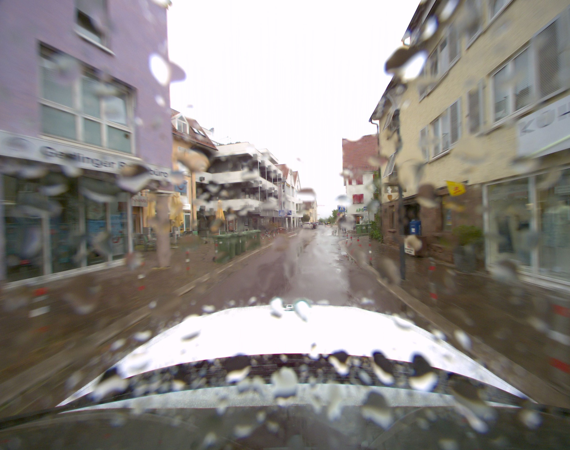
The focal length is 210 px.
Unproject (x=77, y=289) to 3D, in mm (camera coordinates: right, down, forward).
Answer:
(-4909, 1499, 4954)

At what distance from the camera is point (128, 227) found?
8.36 meters

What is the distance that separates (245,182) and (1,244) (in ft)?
80.8

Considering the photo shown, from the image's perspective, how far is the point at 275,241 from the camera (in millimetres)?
17683

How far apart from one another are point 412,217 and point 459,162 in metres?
4.89

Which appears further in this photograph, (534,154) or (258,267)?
(258,267)

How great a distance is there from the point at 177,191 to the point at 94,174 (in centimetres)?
246

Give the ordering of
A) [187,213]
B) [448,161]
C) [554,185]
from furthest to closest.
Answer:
[187,213], [448,161], [554,185]

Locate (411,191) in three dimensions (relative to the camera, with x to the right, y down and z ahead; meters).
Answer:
(5.69, -1.47, 9.94)

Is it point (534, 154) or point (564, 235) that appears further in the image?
point (564, 235)

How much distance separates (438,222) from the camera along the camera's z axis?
7.99 m

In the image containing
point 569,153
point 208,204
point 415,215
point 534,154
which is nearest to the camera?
point 569,153

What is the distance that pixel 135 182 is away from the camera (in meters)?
6.71

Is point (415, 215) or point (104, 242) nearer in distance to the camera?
point (104, 242)

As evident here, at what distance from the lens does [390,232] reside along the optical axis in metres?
12.7

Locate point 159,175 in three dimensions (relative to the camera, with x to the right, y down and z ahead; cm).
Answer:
(-429, -157, 706)

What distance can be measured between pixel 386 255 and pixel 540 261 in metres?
4.39

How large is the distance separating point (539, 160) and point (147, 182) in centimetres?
1000

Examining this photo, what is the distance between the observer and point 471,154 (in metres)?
6.16

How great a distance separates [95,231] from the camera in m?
6.93

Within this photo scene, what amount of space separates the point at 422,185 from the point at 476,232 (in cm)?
371

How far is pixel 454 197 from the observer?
22.8 ft

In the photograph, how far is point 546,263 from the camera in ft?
16.6
